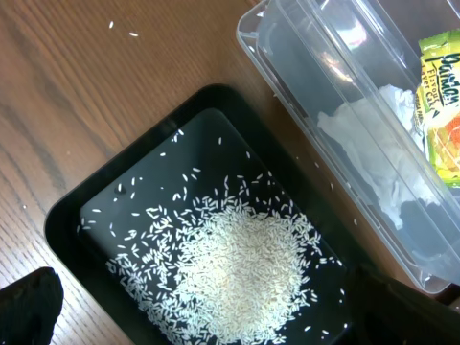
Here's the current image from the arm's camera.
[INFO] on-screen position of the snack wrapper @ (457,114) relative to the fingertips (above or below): above
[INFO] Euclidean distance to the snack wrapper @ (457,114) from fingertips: 28 centimeters
